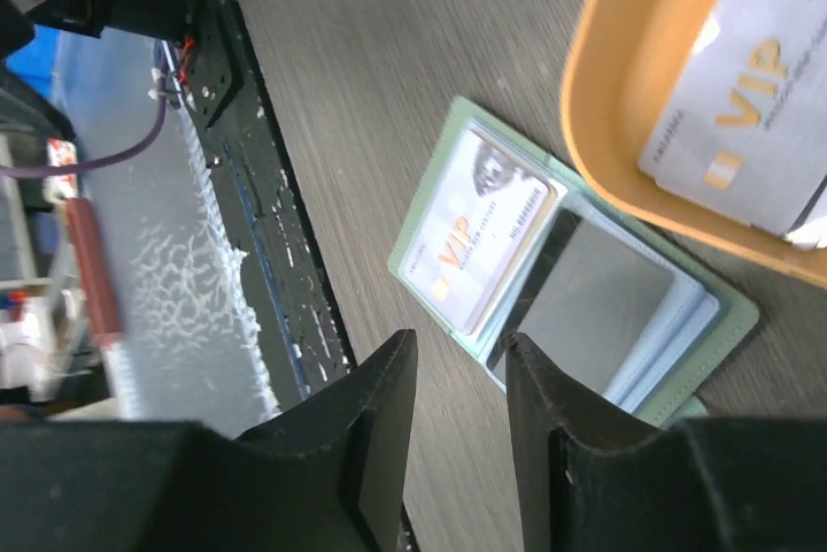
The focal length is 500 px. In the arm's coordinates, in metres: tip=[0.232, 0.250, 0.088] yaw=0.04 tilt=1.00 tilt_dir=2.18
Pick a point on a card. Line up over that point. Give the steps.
Card: at (493, 192)
Spot straight below the gripper: (569, 315)
Error right in the image ≈ -0.040 m
Error up in the image ≈ 0.052 m
Image right, in the arm's axes = (cos(yaw), sin(yaw)) = (cos(0.04), sin(0.04)) = (0.999, 0.040)
Image up, in the arm's axes = (-sin(yaw), cos(yaw)) = (-0.040, 0.999)
Move = error right · image right + error up · image up = -0.040 · (0.999, 0.040) + 0.052 · (-0.040, 0.999) = (-0.042, 0.050) m
New position = tip + move = (0.232, 0.250) + (-0.042, 0.050) = (0.190, 0.300) m
Length of the move = √((-0.042)² + 0.050²) = 0.065 m
Already lined up (within 0.02 m)? 0.065 ≥ 0.02, so no
